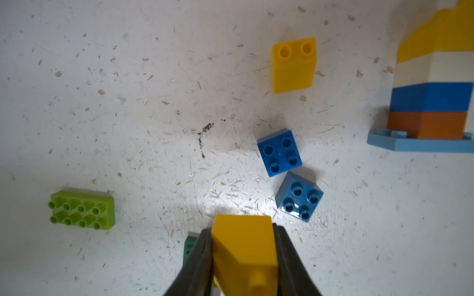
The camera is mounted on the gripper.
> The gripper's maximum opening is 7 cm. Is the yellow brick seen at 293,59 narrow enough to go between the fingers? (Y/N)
Y
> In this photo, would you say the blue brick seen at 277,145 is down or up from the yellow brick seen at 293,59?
down
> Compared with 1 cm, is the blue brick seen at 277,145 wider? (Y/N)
Y
